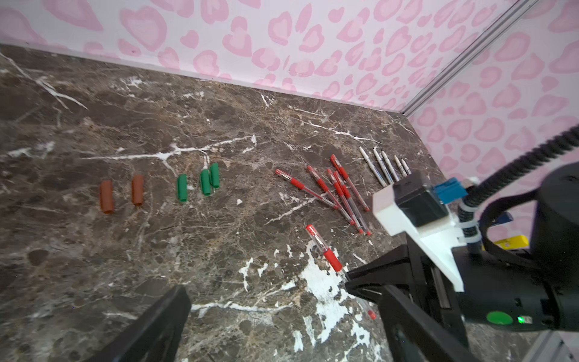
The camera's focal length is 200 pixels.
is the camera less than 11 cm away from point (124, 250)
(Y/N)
N
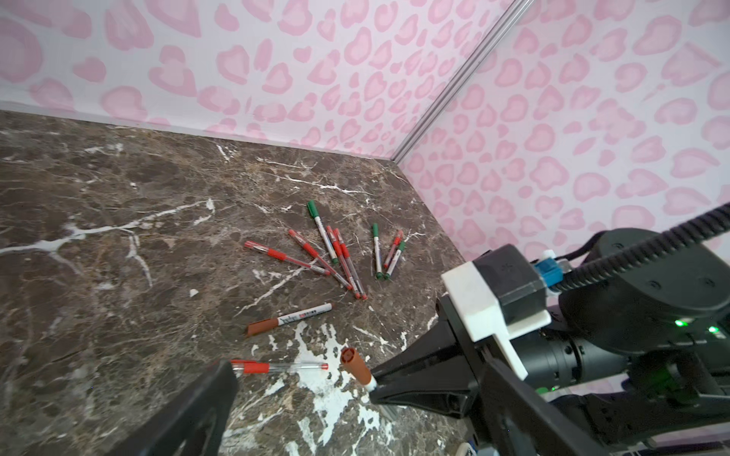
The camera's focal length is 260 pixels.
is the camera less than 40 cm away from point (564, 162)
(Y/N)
N
